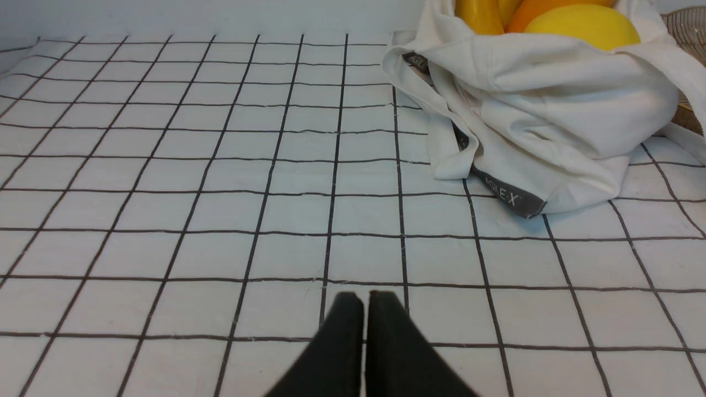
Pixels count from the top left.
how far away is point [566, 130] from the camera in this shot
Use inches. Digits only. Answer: 13.9
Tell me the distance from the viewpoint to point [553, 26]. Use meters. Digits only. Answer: 0.351
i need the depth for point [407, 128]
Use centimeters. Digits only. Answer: 40.4
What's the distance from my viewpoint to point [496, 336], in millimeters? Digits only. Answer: 263
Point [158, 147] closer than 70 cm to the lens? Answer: Yes.
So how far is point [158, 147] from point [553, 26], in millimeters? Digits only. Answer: 302
